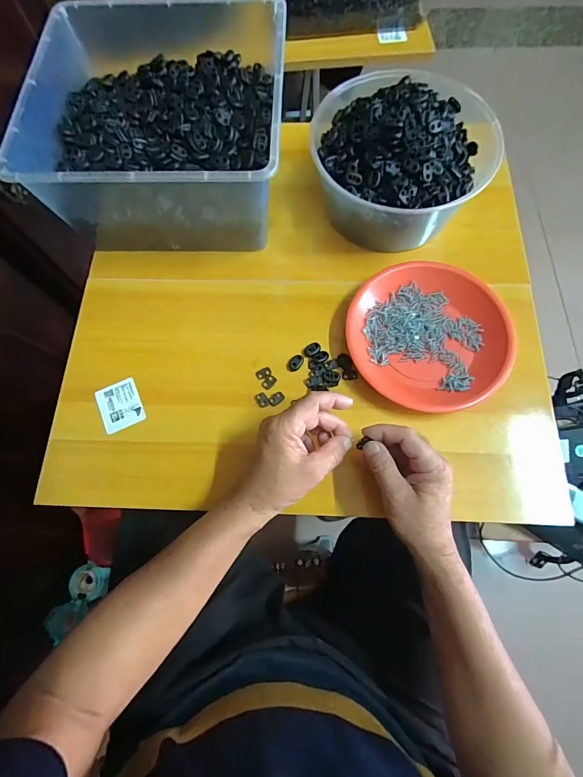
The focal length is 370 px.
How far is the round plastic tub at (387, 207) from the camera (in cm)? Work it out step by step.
Edge pixels: (310, 153), (505, 153)
True span: about 25.1 cm
Apparent span = 505 - 310 = 195 px
Distance from the camera = focal length * true span / apparent span = 370 * 25.1 / 195 = 47.6 cm
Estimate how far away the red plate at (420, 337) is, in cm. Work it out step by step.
Edge pixels: (345, 337), (516, 337)
True span: about 20.8 cm
Apparent span = 516 - 345 = 171 px
Distance from the camera = focal length * true span / apparent span = 370 * 20.8 / 171 = 45.0 cm
